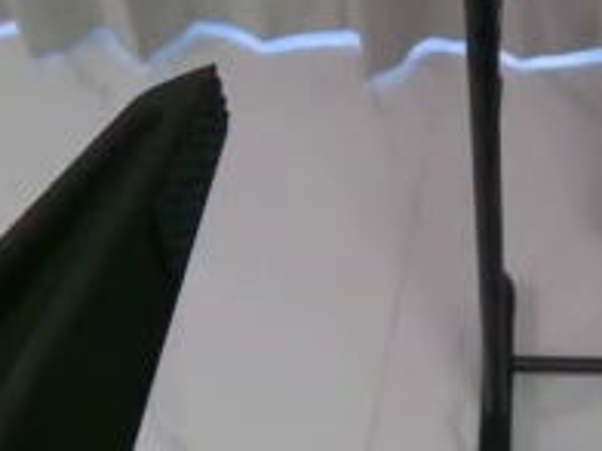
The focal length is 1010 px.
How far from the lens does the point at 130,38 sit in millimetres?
1674

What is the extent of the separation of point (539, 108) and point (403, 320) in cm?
45.2

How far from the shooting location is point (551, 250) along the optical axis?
1.343 meters

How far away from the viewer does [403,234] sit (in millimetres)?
1401

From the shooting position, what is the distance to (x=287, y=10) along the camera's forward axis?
1.657 m

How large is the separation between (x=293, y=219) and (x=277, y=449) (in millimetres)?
356

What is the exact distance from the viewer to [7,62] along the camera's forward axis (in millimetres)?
1759

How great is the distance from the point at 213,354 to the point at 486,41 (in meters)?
0.684

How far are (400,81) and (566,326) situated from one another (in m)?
0.546

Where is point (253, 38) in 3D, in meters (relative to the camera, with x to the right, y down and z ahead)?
(-0.073, -0.315, 1.704)

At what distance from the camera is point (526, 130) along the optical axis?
150.3cm

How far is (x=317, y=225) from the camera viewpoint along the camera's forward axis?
56.53 inches

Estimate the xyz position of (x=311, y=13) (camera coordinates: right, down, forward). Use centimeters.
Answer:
(2.2, -35.1, 165.8)

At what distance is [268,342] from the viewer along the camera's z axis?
1.316 meters

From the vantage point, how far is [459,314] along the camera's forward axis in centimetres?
129.4

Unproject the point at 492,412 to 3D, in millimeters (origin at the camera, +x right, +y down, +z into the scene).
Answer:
(222, 215, 1146)
